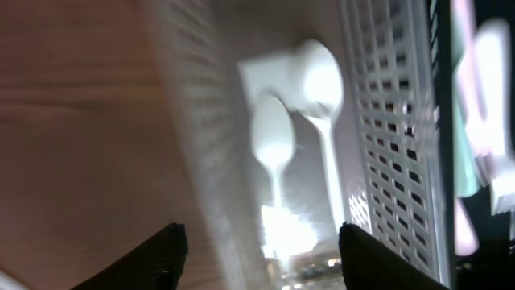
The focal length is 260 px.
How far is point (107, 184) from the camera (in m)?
0.248
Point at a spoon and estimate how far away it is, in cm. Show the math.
Location: (272, 135)
Opposite edges: (272, 94), (272, 194)
Size in pixels = 194 − 94 = 100 px
Physical size ≈ 9.1 cm
Distance from the camera = focal length × physical size / size in pixels = 260 × 9.1 / 100 = 23.7 cm
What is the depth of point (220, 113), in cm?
23.2
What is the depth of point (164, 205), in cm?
25.0
